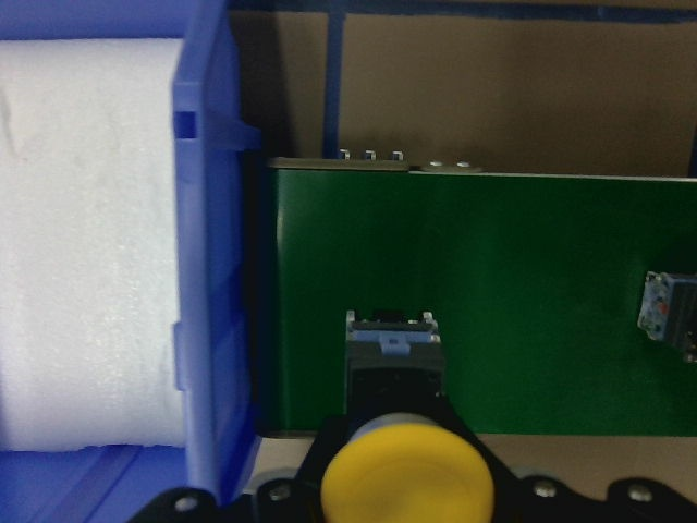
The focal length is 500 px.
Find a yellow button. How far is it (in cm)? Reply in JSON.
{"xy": [410, 473], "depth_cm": 11.2}
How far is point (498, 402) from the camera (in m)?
0.29
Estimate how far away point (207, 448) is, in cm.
21.8
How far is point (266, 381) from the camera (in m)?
0.29
